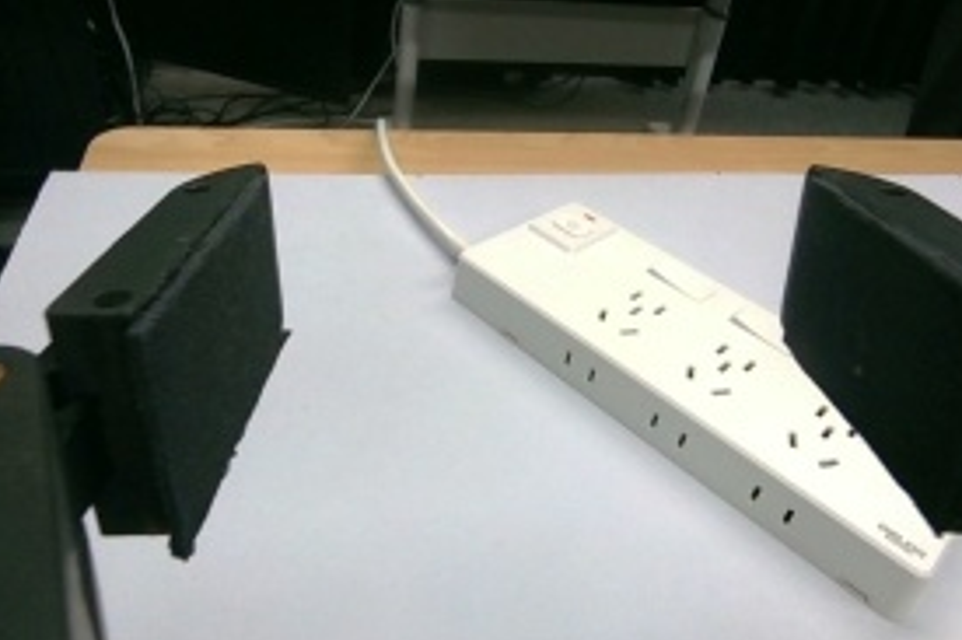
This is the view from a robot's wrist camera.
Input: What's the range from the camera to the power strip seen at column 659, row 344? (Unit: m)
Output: Roughly 0.315 m from the viewpoint.
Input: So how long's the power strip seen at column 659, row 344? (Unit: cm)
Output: Looks like 21.3 cm.
